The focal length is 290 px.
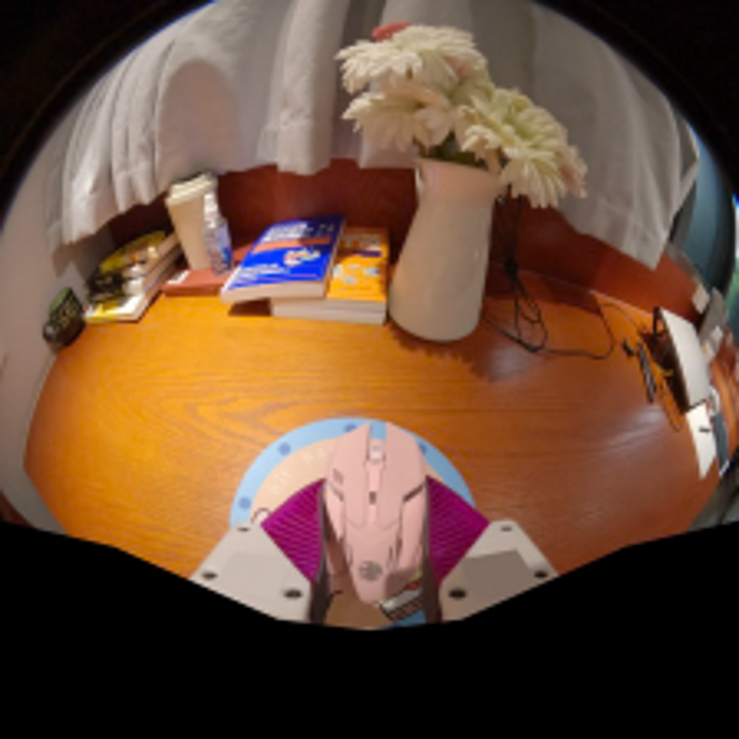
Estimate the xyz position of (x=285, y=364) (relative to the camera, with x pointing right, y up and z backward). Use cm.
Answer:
(-9.7, 0.5, -32.2)

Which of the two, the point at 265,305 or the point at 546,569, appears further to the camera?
the point at 265,305

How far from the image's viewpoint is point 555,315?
420mm

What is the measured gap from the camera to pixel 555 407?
301 millimetres

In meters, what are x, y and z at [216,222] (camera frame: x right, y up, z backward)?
(-0.219, 0.207, -0.328)

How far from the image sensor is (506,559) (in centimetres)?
7.1

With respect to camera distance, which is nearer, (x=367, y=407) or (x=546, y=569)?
(x=546, y=569)

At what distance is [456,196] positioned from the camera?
0.229 meters

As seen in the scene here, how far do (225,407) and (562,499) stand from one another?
0.374 m

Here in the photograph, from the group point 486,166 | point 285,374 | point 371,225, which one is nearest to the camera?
point 486,166

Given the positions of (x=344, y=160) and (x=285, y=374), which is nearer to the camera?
(x=285, y=374)

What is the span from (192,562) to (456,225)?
1.355 feet

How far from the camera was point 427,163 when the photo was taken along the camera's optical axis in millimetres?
211

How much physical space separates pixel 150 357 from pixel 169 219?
331 millimetres

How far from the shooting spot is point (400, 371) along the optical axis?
1.063ft

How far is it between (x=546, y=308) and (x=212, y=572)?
53.8cm

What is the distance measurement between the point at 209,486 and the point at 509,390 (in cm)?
34.1

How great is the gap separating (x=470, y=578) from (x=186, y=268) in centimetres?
54.9

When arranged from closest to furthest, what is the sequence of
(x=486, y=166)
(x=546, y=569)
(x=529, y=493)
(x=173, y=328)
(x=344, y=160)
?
(x=546, y=569), (x=486, y=166), (x=529, y=493), (x=173, y=328), (x=344, y=160)

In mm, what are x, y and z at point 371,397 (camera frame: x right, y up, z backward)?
(1, -30, -301)

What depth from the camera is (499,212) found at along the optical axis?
1.295 ft

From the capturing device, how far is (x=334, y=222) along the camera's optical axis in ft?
1.421

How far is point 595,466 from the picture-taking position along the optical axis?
249mm
